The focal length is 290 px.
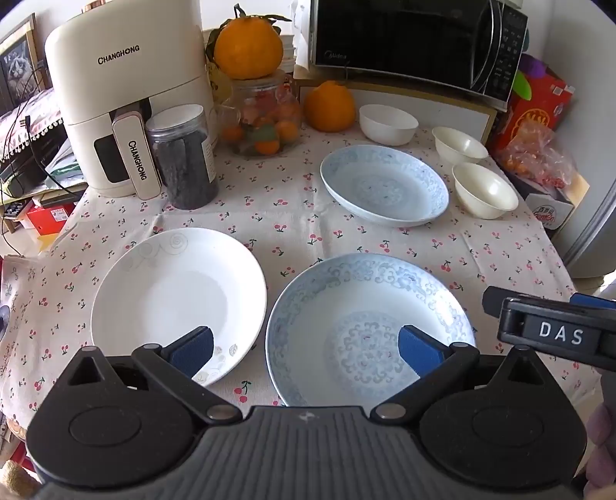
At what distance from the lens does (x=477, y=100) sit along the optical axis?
1.666 feet

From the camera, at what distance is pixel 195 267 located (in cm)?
29.1

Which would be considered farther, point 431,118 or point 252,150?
point 431,118

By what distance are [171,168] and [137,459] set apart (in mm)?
320

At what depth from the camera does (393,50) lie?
0.40m

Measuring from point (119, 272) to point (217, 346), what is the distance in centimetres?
13.6

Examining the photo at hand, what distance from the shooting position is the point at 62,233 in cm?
31.6

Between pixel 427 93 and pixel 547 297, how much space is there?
464 millimetres

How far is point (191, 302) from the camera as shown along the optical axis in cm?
27.2

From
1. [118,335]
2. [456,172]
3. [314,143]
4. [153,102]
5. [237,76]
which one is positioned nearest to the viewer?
[118,335]

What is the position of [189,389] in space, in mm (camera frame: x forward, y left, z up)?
(67, 31, -35)

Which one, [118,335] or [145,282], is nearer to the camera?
[118,335]

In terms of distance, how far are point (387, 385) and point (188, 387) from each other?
18.8cm

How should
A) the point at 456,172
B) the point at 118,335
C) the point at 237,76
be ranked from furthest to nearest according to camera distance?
the point at 456,172 > the point at 237,76 > the point at 118,335

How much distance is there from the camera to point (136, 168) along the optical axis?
279 mm

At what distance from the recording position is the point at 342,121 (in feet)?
1.52

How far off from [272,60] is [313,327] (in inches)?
12.98

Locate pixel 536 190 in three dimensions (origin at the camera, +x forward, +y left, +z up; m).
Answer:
(0.587, -0.648, 0.195)

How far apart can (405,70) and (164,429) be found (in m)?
0.59

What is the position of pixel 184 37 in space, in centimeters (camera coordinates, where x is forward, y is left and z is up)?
(24.9, 14.8, 27.5)

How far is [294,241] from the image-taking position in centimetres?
32.3

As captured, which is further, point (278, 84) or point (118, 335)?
point (278, 84)

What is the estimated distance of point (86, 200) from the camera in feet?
1.17
